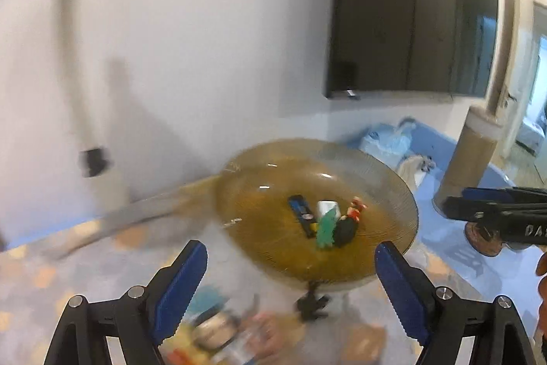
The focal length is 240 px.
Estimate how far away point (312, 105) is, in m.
0.46
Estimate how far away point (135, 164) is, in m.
0.33
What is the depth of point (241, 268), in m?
0.28
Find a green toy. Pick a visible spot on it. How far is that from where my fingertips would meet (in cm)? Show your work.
Where the fingertips would meet: pixel (288, 240), depth: about 13.1 cm
Green toy: pixel (326, 226), depth: about 30.5 cm
Forward = object depth - fingertip depth = 30.5 - 13.1 = 17.4 cm
Right of the fingertips: about 4.9 cm
Down from the fingertips: about 2.9 cm
Distance = sqrt(forward^2 + right^2 + down^2) = sqrt(17.4^2 + 4.9^2 + 2.9^2) = 18.3 cm
